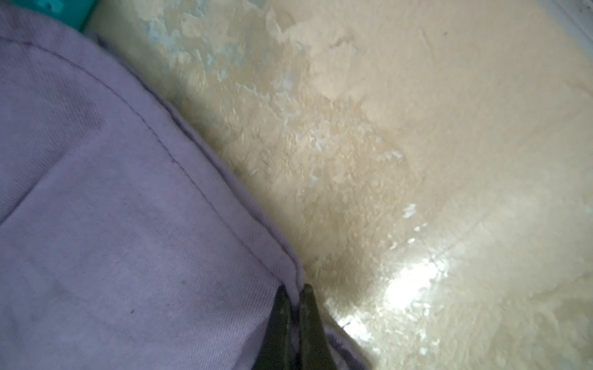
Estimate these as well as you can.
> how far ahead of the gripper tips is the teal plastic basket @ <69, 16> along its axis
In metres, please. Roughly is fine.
approx. 0.06 m
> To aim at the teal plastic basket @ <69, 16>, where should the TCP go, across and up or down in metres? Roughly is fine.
left 0.11 m; up 0.11 m
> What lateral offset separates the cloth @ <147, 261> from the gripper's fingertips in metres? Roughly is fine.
left 0.07 m
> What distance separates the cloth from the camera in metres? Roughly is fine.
approx. 0.10 m
